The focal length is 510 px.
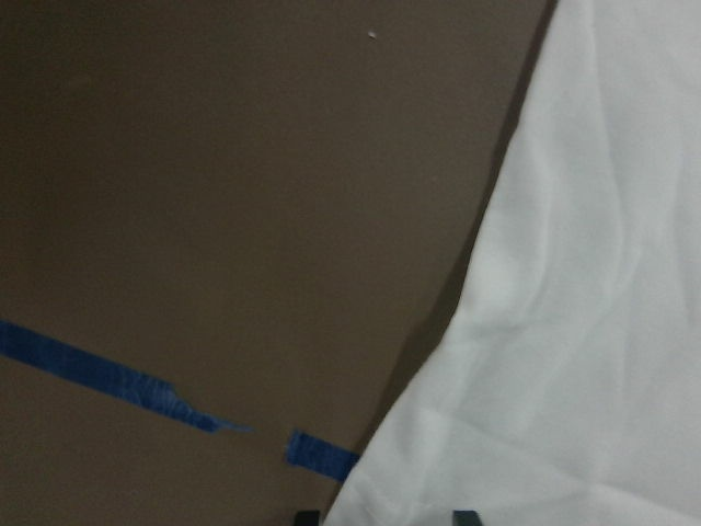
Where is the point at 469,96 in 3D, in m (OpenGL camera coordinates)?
(0.034, 0.048, -0.145)

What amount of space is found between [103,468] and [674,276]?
181mm

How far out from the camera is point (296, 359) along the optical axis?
5.95 inches

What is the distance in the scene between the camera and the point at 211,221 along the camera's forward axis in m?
0.15

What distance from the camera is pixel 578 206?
0.15 m

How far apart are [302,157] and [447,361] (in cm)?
7.3

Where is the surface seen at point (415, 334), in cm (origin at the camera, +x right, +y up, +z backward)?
(1.9, -2.0, -15.2)

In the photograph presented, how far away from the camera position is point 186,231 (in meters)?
0.15

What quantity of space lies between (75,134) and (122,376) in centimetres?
7.1

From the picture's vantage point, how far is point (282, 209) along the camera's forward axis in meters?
0.15

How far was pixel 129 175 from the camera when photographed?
0.14 m

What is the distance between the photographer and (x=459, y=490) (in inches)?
6.10

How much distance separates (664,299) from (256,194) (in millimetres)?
125

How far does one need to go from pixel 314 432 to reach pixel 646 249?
11.3cm

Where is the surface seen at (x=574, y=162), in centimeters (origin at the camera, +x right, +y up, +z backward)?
(6.5, 3.0, -14.8)

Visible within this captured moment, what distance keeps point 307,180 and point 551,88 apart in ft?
0.24

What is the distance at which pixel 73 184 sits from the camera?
0.473 ft

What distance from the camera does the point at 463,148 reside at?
5.76 inches
